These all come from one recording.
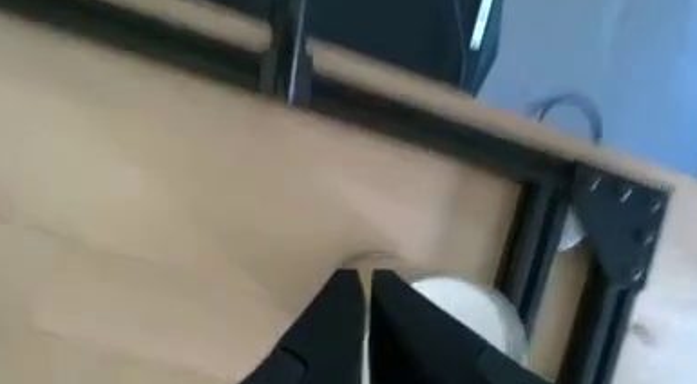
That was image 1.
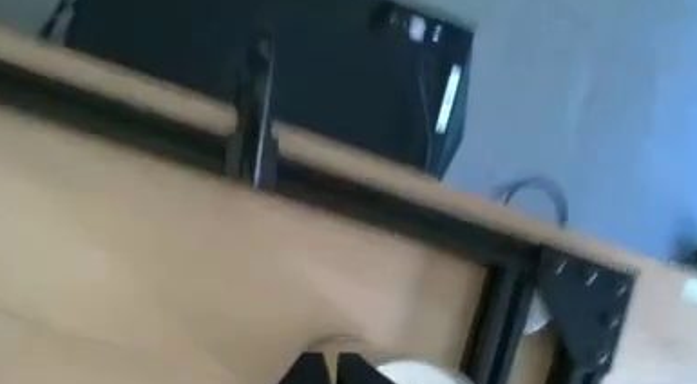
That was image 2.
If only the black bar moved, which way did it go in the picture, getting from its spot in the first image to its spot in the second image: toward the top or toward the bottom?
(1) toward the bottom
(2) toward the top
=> 1
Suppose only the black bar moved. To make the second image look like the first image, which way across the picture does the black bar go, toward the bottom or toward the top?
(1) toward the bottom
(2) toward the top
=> 2
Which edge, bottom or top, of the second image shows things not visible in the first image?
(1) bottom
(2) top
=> 2
